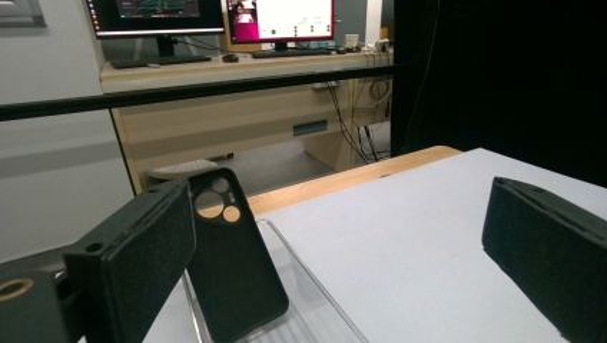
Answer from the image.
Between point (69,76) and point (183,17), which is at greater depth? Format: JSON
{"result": "point (183,17)"}
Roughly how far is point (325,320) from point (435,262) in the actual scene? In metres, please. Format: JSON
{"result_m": 0.16}
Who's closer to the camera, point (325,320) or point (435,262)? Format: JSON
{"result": "point (325,320)"}
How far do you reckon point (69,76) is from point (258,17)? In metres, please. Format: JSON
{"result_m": 0.98}
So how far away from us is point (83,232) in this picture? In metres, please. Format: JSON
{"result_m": 1.33}
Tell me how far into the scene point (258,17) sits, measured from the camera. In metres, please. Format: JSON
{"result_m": 1.70}
